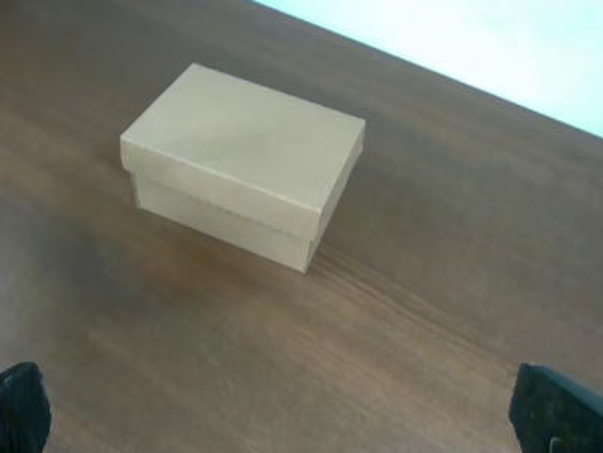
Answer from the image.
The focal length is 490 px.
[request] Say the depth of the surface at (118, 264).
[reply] About 47.4cm
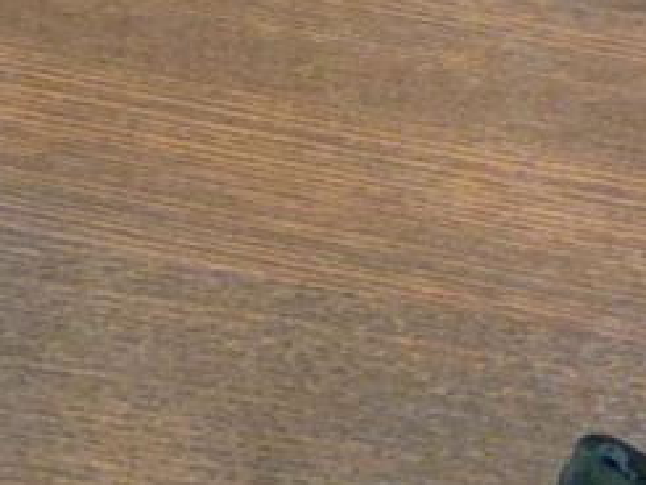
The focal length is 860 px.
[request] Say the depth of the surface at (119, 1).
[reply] About 22.6cm
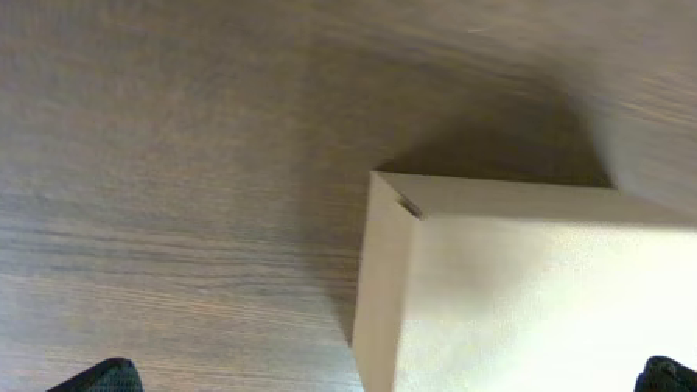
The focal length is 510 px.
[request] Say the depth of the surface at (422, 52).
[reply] About 31.8cm
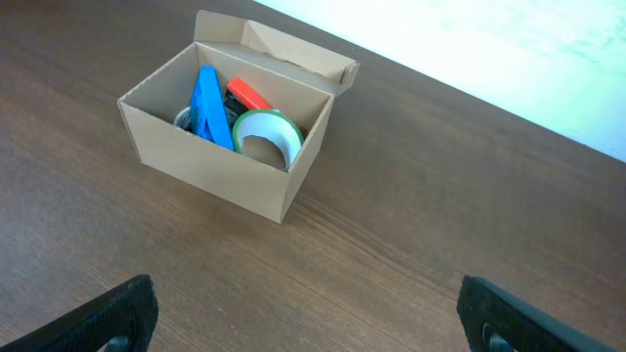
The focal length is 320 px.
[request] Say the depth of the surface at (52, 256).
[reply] About 31.6cm
